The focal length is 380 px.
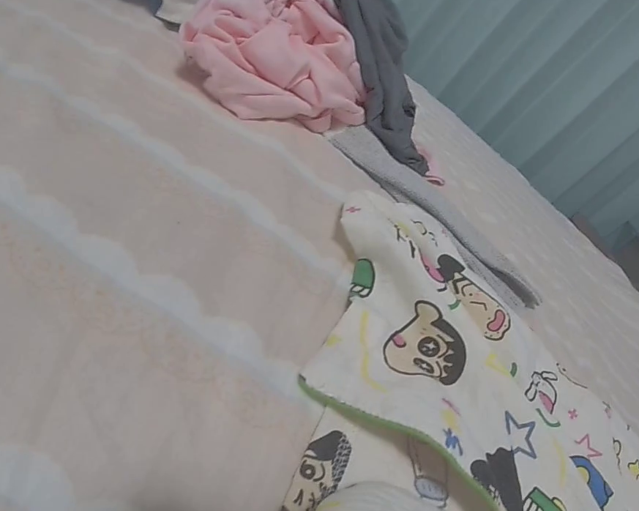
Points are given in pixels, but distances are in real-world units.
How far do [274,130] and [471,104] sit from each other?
4.091ft

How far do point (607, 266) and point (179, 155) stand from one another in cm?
116.9

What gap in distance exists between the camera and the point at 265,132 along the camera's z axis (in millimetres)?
278

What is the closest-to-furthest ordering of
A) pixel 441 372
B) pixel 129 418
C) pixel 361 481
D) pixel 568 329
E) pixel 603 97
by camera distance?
pixel 129 418
pixel 361 481
pixel 441 372
pixel 568 329
pixel 603 97

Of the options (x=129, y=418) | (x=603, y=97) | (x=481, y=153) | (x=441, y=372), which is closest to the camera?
(x=129, y=418)

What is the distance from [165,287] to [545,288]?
0.449 metres

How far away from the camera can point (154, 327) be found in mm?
123

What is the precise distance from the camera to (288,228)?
206mm

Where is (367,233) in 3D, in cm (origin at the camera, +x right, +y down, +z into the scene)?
(2.6, -1.2, 21.0)

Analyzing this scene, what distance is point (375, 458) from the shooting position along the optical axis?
0.419 feet

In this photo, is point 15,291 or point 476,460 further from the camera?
point 476,460

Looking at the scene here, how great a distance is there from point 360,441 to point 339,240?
0.123 metres

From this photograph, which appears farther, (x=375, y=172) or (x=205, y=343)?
(x=375, y=172)

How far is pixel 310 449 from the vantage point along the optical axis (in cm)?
11.8

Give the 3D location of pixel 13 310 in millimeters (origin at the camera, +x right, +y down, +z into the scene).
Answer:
(-95, 10, 100)

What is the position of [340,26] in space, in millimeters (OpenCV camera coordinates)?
(16, -189, 306)

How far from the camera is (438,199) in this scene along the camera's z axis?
349 millimetres

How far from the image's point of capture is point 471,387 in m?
0.165

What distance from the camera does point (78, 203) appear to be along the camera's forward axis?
14.4 centimetres

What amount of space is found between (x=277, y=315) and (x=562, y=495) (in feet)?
0.599

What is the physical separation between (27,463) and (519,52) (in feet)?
4.981

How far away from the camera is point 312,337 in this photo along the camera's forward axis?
0.158 meters

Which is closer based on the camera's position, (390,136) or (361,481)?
(361,481)
